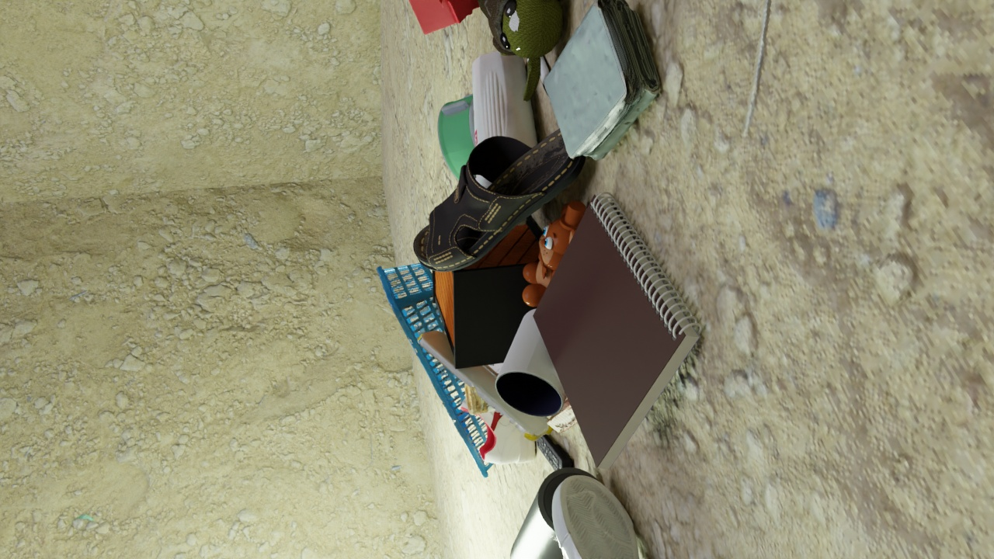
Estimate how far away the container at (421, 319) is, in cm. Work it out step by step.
Opposite edges: (408, 264), (482, 475)
Real size across the view ~ 39.7 cm
Size in the image = sqrt((482 - 408)**2 + (475 - 264)**2) = 224 px
Focal length ~ 710 px
Distance = focal length * real size / size in the image = 710 * 39.7 / 224 = 125.8 cm
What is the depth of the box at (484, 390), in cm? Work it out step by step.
Opposite edges: (425, 332), (544, 434)
Real size across the view ~ 21.3 cm
Size in the image = sqrt((544 - 425)**2 + (434 - 332)**2) = 157 px
Distance = focal length * real size / size in the image = 710 * 21.3 / 157 = 96.3 cm
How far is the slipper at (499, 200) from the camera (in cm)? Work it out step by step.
Opposite edges: (415, 253), (560, 131)
Real size across the view ~ 21.5 cm
Size in the image = sqrt((560 - 415)**2 + (253 - 131)**2) = 189 px
Distance = focal length * real size / size in the image = 710 * 21.5 / 189 = 80.8 cm
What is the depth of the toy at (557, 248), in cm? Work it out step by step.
Opposite edges: (578, 201), (525, 303)
Real size across the view ~ 13.0 cm
Size in the image = sqrt((578 - 525)**2 + (303 - 201)**2) = 115 px
Distance = focal length * real size / size in the image = 710 * 13.0 / 115 = 80.3 cm
